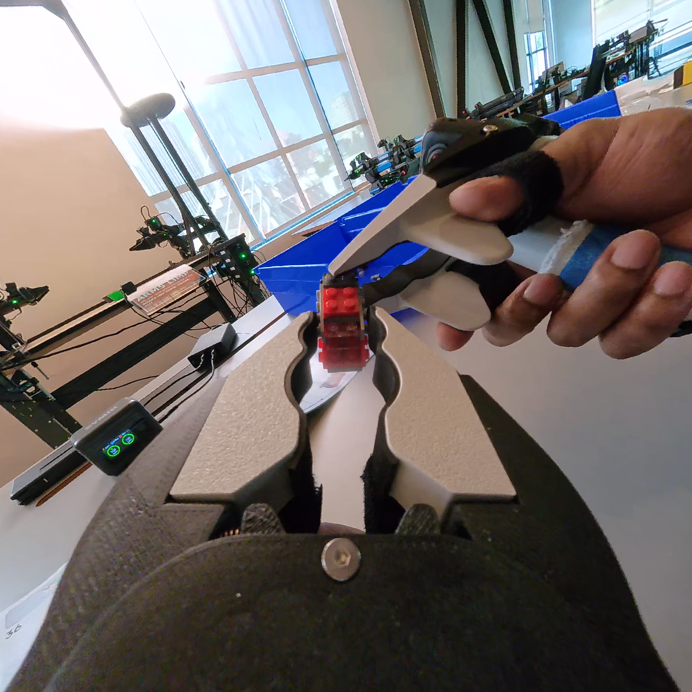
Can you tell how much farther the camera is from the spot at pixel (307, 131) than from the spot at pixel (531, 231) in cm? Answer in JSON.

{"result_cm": 333.3}

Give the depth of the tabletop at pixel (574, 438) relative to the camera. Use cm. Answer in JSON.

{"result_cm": 18.9}

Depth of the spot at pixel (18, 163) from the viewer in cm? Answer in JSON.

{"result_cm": 185.2}

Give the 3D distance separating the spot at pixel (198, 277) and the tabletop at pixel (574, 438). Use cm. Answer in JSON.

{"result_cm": 157.1}

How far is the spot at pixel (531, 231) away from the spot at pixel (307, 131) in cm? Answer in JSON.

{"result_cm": 410.3}

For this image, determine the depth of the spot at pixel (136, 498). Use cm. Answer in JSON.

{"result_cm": 6.2}

